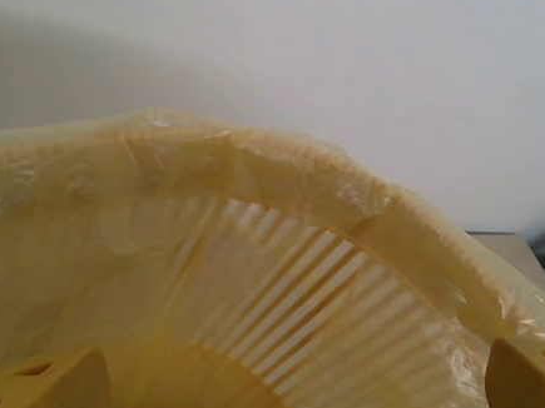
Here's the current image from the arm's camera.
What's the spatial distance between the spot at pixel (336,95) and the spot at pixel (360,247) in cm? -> 27
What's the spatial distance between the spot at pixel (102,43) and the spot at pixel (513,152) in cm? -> 46
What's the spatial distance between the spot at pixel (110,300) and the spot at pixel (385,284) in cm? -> 8
